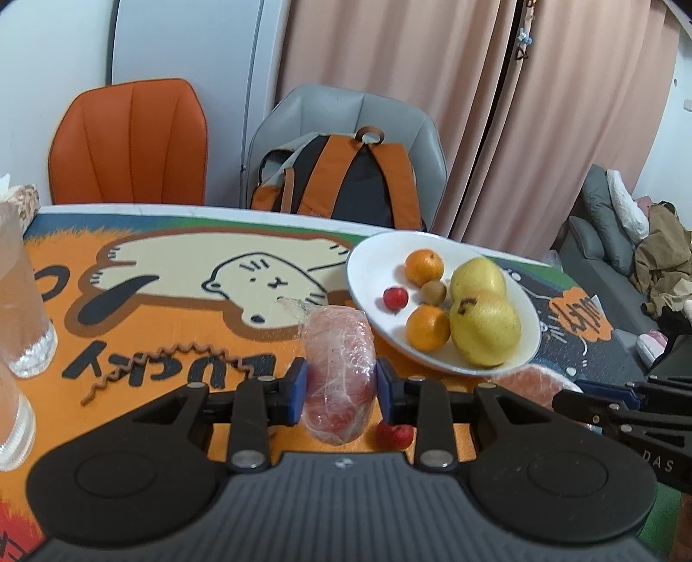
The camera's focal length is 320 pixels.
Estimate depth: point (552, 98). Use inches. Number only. 46.8
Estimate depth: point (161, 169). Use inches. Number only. 30.7
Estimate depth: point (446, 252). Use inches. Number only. 14.9
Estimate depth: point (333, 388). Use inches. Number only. 5.3
